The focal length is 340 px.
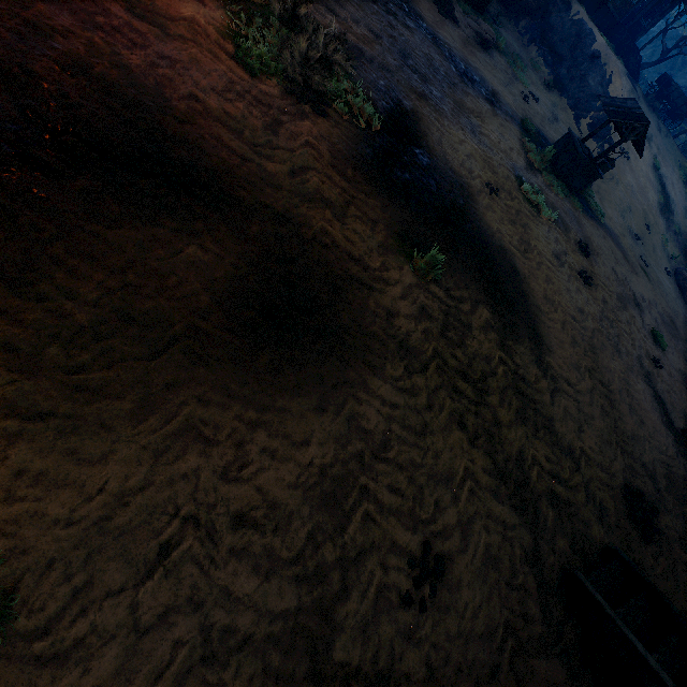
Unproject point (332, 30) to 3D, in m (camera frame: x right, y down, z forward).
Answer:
(-0.17, -4.75, 5.21)

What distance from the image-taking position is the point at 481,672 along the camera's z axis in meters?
2.95

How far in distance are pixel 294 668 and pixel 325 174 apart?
4.82m

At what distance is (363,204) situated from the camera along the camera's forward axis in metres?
4.61

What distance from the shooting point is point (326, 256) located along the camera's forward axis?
386cm

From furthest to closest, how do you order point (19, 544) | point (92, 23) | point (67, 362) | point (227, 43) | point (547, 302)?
point (547, 302), point (227, 43), point (92, 23), point (67, 362), point (19, 544)

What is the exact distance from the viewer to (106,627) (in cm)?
186

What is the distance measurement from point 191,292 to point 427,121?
6392 millimetres

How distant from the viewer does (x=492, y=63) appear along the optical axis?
40.4 ft

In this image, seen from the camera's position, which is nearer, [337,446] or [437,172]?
[337,446]

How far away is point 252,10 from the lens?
16.5 ft

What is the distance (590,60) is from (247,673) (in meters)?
25.9

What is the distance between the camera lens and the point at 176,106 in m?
3.55

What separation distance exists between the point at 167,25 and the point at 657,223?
22.5 meters

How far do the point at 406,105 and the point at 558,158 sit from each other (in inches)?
306

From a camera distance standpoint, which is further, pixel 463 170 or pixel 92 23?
pixel 463 170

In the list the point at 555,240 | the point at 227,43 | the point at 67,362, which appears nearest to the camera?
the point at 67,362

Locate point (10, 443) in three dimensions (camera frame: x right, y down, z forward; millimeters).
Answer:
(-1894, 570, 1952)

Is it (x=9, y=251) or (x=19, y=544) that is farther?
(x=9, y=251)

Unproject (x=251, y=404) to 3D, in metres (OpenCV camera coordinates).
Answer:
(-0.74, 0.49, 2.76)

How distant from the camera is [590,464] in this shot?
5273 mm

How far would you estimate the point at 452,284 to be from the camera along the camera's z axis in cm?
508

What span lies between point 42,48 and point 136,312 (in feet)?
8.52
